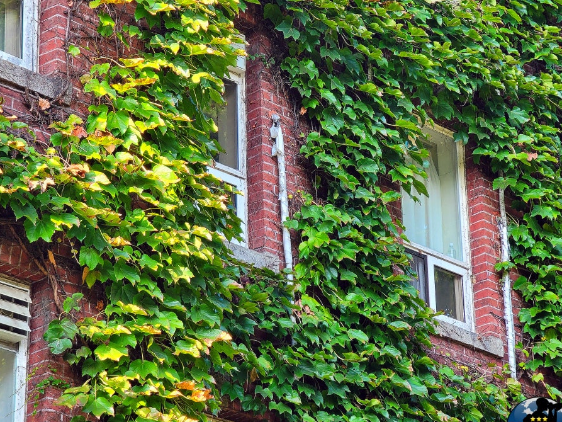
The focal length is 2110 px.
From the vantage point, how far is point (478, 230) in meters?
22.2

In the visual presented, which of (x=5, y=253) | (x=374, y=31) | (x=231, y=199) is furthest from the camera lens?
(x=374, y=31)

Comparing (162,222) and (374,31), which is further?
(374,31)

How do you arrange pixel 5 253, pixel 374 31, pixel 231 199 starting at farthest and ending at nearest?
pixel 374 31, pixel 231 199, pixel 5 253

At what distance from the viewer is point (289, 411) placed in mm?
16172

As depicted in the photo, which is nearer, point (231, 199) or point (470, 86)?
point (231, 199)

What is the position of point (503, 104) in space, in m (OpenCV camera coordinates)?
(2.37, -1.14, 22.50)

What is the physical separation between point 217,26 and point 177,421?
162 inches

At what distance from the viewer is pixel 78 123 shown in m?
14.9

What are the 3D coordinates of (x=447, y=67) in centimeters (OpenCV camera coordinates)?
(169, -145, 2138)

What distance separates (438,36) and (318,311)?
572 cm

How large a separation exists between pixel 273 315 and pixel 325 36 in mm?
3714

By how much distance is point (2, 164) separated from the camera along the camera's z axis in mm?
13467

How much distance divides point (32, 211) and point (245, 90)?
6060 mm

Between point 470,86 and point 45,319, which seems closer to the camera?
point 45,319

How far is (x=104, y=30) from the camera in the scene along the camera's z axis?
52.7 feet

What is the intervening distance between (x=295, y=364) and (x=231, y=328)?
2.53 feet

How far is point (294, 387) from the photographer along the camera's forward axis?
1664 centimetres

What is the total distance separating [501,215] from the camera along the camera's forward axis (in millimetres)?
22486

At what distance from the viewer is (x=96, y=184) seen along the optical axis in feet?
46.2

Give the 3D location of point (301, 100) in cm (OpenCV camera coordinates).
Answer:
(19, -102, 1957)

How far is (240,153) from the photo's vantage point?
738 inches

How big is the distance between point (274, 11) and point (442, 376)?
12.0 ft
